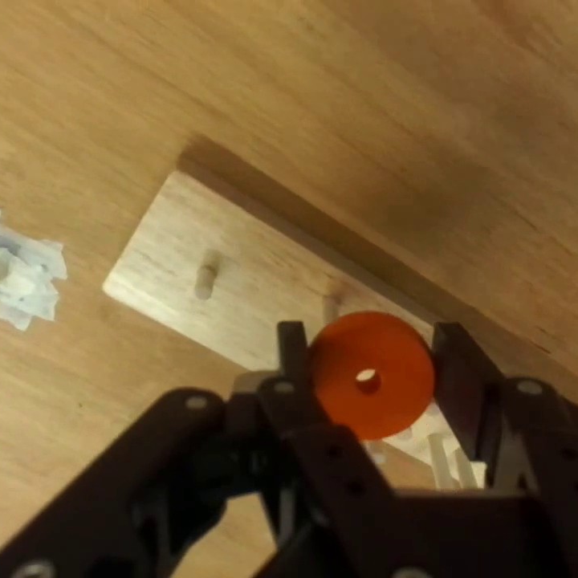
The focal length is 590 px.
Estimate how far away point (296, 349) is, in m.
0.146
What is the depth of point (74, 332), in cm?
22.3
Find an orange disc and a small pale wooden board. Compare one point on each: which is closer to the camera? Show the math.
Orange disc: pixel (372, 364), depth ≈ 16.0 cm
Small pale wooden board: pixel (204, 227), depth ≈ 18.3 cm
Comparison: 16.0 < 18.3
Answer: orange disc
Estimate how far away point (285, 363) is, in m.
0.139
